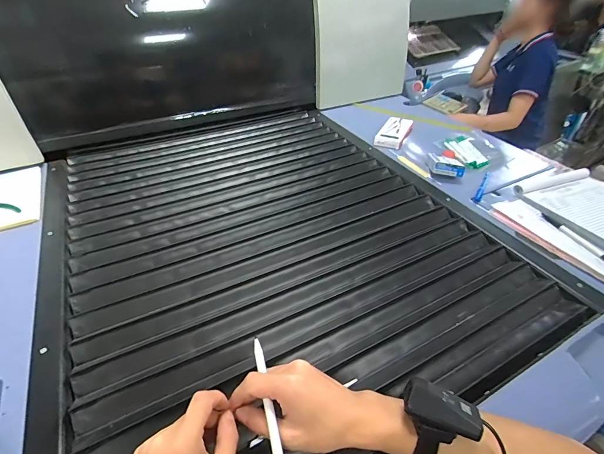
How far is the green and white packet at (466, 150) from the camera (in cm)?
94.8
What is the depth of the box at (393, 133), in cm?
98.4
